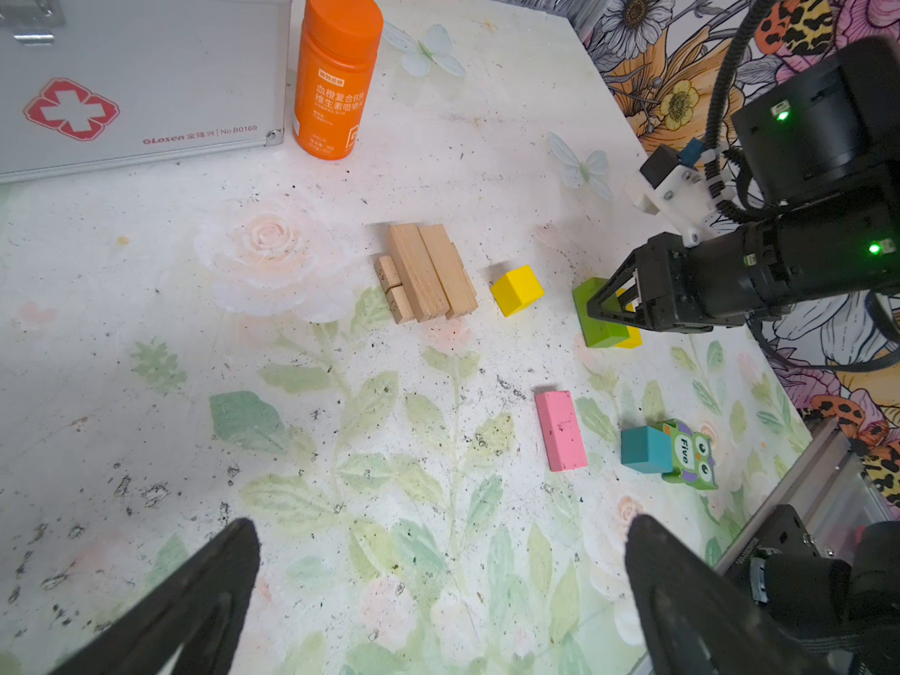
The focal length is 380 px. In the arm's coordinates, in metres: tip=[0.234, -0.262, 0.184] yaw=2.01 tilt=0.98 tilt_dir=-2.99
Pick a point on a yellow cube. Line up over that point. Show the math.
Yellow cube: pixel (516, 291)
Going straight down, the gripper lands at: (330, 533)
Offset right in the picture: about 0.131 m
Offset up in the picture: about 0.176 m
Picture right, in the arm's axes = (cos(yaw), sin(yaw)) = (cos(2.01), sin(2.01)) = (-0.425, 0.905)
Picture up, in the arm's axes = (-sin(yaw), cos(yaw)) = (-0.905, -0.425)
Move = offset right * picture right + offset up * picture up = 0.131 * (-0.425, 0.905) + 0.176 * (-0.905, -0.425) = (-0.215, 0.044) m
New position = tip + move = (0.234, -0.262) + (-0.215, 0.044) = (0.019, -0.218) m
Length of the move = sqrt((-0.215)^2 + 0.044^2) = 0.219 m
Lined up before the move (within 0.02 m)? 0.219 >= 0.02, so no
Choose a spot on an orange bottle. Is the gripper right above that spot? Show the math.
Orange bottle: pixel (343, 24)
Going straight down, the gripper lands at: (330, 533)
Offset right in the picture: about -0.046 m (measured in the arm's xy plane; from this camera angle, the point appears right of the landing spot)
Offset up in the picture: about 0.274 m
Picture right, in the arm's axes = (cos(yaw), sin(yaw)) = (cos(2.01), sin(2.01)) = (-0.425, 0.905)
Picture up, in the arm's axes = (-sin(yaw), cos(yaw)) = (-0.905, -0.425)
Move = offset right * picture right + offset up * picture up = -0.046 * (-0.425, 0.905) + 0.274 * (-0.905, -0.425) = (-0.228, -0.158) m
New position = tip + move = (0.234, -0.262) + (-0.228, -0.158) = (0.006, -0.420) m
Length of the move = sqrt((-0.228)^2 + (-0.158)^2) = 0.277 m
Lined up (within 0.02 m)? 0.277 >= 0.02, so no
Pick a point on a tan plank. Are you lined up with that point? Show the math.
Tan plank: pixel (411, 259)
Going straight down, the gripper lands at: (330, 533)
Offset right in the picture: about 0.034 m
Offset up in the picture: about 0.180 m
Picture right, in the arm's axes = (cos(yaw), sin(yaw)) = (cos(2.01), sin(2.01)) = (-0.425, 0.905)
Picture up, in the arm's axes = (-sin(yaw), cos(yaw)) = (-0.905, -0.425)
Move = offset right * picture right + offset up * picture up = 0.034 * (-0.425, 0.905) + 0.180 * (-0.905, -0.425) = (-0.177, -0.046) m
New position = tip + move = (0.234, -0.262) + (-0.177, -0.046) = (0.057, -0.308) m
Length of the move = sqrt((-0.177)^2 + (-0.046)^2) = 0.183 m
Lined up (within 0.02 m)? 0.183 >= 0.02, so no
